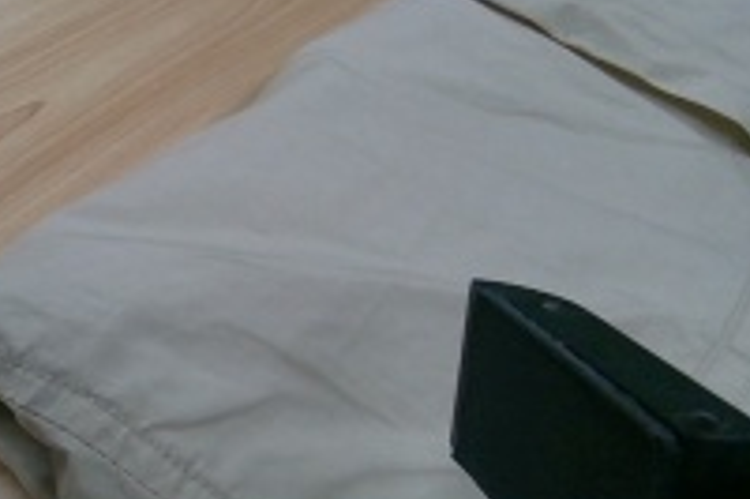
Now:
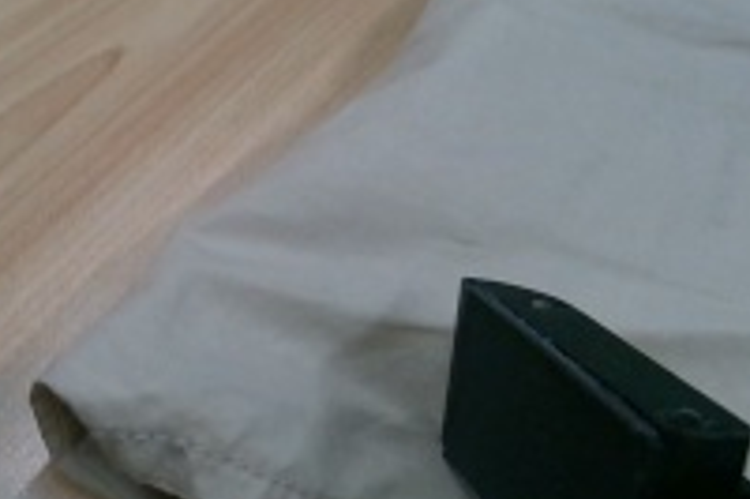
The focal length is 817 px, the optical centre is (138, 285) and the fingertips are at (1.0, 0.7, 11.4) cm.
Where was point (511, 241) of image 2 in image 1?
[298, 232]
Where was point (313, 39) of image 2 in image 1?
[199, 98]
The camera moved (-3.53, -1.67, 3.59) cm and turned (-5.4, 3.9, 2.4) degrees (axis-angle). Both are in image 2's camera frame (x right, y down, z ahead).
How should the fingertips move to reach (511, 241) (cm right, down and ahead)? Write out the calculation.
In image 1: (298, 232)
Lens distortion: small
Without the rotation = (298, 232) rotated by (5.4, -3.9, -2.4) degrees = (238, 149)
Shift in x = 238 - 511 = -273 px
Pixels from centre = 238 - 138 = 100 px
Depth = (focal length · move right - pixels from centre · move ahead) / shift = (817 · (-3.53) - 100 · 3.59) / (-273) = (-2884.01 - 359) / (-273) = -3243.01 / (-273) = 11.9 cm
Right of the camera = (x - centre x) · depth / focal length = (511 - 138) · 11.9 / 817 = 5.4 cm
Down from the camera = (y - centre y) · depth / focal length = (241 - 285) · 11.9 / 817 = -0.6 cm
From the fingertips = (right, down, depth) - fingertips = (5.4, -0.6, 11.9) - (1.0, 0.7, 11.4) = (4.4, -1.3, 0.5) cm
Between the fingers? maybe
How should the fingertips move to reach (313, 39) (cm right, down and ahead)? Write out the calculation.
In image 1: (199, 98)
Lens distortion: small
Without the rotation = (199, 98) rotated by (5.4, -3.9, -2.4) degrees = (134, 14)
Shift in x = 134 - 313 = -179 px
Pixels from centre = 134 - 138 = -4 px
Depth = (focal length · move right - pixels from centre · move ahead) / shift = (817 · (-3.53) - (-4) · 3.59) / (-179) = (-2884.01 - (-14.36)) / (-179) = -2869.65 / (-179) = 16.0 cm
Right of the camera = (x - centre x) · depth / focal length = (313 - 138) · 16.0 / 817 = 3.4 cm
Down from the camera = (y - centre y) · depth / focal length = (39 - 285) · 16.0 / 817 = -4.8 cm
From the fingertips = (right, down, depth) - fingertips = (3.4, -4.8, 16.0) - (1.0, 0.7, 11.4) = (2.4, -5.5, 4.6) cm
Between the fingers? no
